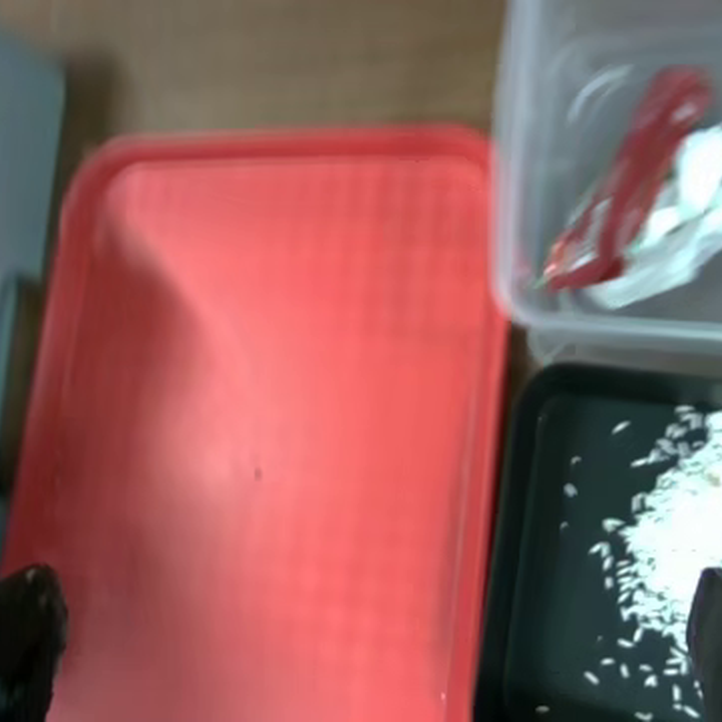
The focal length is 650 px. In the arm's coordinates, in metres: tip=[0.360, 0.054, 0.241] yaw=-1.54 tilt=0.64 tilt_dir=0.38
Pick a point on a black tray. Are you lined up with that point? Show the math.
Black tray: pixel (550, 602)
Going straight down, the gripper lands at: (498, 510)
Offset right in the image ≈ 0.023 m
Offset up in the image ≈ -0.045 m
Image right, in the arm's axes = (cos(yaw), sin(yaw)) = (cos(-1.54), sin(-1.54)) = (0.031, -1.000)
Image up, in the arm's axes = (-sin(yaw), cos(yaw)) = (1.000, 0.031)
Move = offset right · image right + offset up · image up = 0.023 · (0.031, -1.000) + (-0.045) · (1.000, 0.031) = (-0.044, -0.024) m
Goal = tip + move = (0.360, 0.054) + (-0.044, -0.024) = (0.316, 0.030) m
Distance to move = √((-0.044)² + (-0.024)²) = 0.050 m
Lined up (within 0.02 m)? 0.050 ≥ 0.02, so no
